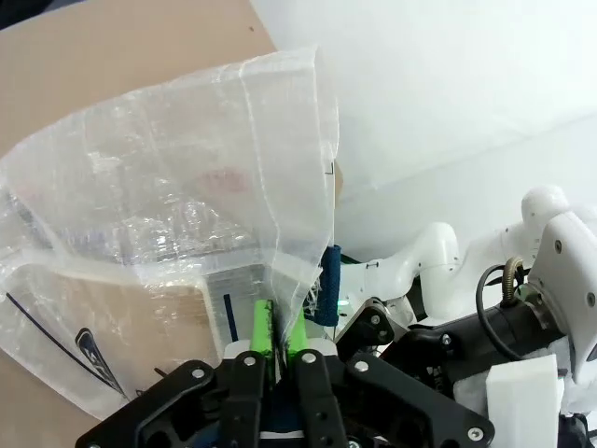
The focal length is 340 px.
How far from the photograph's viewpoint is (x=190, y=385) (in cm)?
9.2

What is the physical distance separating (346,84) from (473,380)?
4.389 feet

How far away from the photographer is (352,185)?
1697 mm

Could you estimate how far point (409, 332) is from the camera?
6.94 inches

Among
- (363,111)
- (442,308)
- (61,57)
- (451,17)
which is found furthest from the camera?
(363,111)

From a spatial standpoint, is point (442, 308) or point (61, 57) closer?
point (61, 57)

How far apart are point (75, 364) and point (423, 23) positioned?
1.355m

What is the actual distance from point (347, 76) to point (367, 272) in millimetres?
837

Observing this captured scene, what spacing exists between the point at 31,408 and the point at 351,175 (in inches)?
62.69

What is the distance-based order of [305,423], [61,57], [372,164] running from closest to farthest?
1. [305,423]
2. [61,57]
3. [372,164]

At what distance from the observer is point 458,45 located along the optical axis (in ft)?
3.470

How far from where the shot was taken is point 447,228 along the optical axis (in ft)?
2.666

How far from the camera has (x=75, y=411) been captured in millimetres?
229

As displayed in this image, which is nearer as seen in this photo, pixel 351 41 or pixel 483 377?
pixel 483 377

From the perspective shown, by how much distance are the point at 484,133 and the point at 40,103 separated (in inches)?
61.50

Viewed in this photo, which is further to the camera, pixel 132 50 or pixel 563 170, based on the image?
pixel 563 170

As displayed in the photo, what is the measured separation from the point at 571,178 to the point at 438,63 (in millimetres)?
902

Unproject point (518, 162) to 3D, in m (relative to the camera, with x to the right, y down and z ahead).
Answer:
(1.040, -0.312, 1.344)

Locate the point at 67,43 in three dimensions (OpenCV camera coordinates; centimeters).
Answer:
(-26.6, -21.4, 28.2)

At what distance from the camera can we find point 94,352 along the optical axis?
26.8 cm

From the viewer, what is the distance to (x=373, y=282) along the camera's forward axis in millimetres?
828

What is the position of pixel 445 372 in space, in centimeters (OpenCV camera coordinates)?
(7.5, 7.4, 15.1)

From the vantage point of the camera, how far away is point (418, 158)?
59.07 inches
